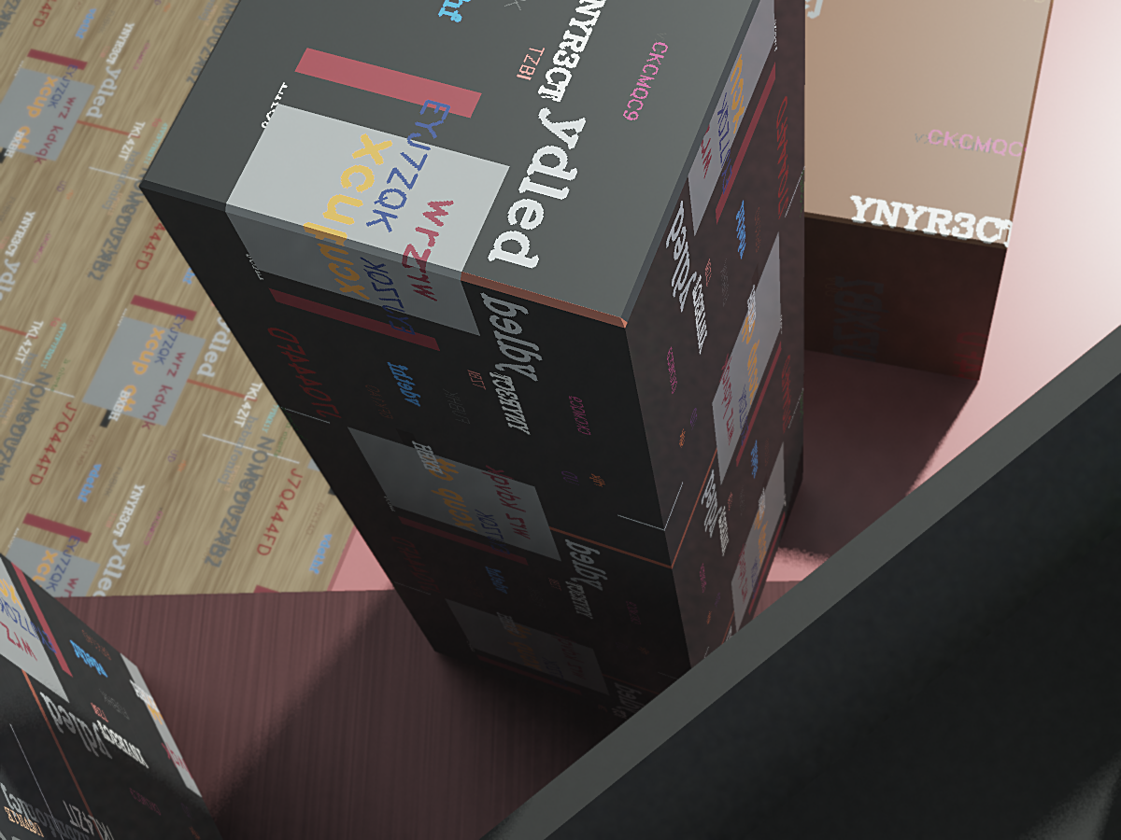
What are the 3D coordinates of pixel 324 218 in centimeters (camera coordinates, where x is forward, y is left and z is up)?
(22.4, 3.0, 2.6)

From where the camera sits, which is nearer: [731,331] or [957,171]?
[731,331]

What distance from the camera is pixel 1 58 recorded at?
5.538 feet

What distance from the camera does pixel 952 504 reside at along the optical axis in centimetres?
29.3

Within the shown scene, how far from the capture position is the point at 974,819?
386 mm

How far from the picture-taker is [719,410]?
0.955 feet

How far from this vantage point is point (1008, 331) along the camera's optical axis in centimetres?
43.7

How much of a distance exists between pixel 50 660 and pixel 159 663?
0.086m

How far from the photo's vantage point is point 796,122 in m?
0.281

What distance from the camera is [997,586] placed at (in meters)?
0.367

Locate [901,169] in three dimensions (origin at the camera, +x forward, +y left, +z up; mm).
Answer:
(383, -74, 54)

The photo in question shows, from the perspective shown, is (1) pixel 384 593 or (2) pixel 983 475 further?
(1) pixel 384 593

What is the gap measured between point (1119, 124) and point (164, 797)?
0.947 ft

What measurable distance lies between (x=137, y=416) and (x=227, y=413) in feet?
0.259

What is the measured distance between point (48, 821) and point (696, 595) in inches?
4.70

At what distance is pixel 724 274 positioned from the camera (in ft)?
0.859

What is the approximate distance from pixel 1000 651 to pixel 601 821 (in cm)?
14.2

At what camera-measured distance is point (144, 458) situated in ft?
4.894

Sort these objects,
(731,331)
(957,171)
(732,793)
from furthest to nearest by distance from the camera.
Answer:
(957,171) → (732,793) → (731,331)

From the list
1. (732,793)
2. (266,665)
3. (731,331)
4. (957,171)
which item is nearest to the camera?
(731,331)

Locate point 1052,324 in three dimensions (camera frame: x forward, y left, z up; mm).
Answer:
(436, -121, 24)
